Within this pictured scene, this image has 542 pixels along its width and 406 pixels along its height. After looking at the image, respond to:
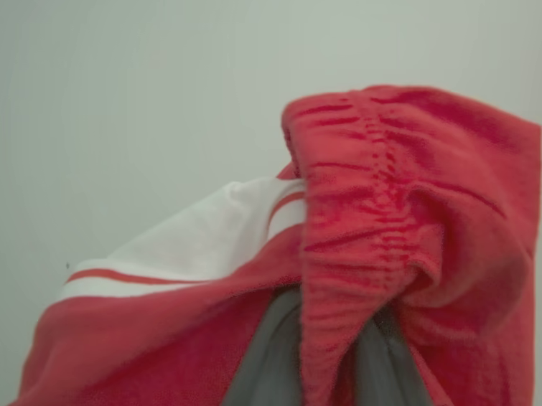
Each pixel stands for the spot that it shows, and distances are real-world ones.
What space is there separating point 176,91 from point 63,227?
0.688 feet

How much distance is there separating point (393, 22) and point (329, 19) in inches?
3.36

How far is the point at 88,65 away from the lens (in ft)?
1.45

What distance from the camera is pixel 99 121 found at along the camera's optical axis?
1.473ft

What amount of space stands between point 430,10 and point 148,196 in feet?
1.44

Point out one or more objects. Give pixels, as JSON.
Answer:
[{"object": "clothing", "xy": [408, 203]}]

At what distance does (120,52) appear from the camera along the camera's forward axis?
1.449 ft

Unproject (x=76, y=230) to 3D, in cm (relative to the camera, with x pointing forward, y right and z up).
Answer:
(46.1, -22.9, -3.4)

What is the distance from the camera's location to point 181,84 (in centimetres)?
45.0

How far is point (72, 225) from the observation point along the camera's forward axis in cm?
46.0

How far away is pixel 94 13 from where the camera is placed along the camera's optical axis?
1.428 feet

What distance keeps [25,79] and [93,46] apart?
0.08 metres

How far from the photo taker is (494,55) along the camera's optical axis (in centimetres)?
45.1

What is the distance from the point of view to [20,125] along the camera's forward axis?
44.4 centimetres

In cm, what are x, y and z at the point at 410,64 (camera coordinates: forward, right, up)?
(45.8, 18.7, 19.0)
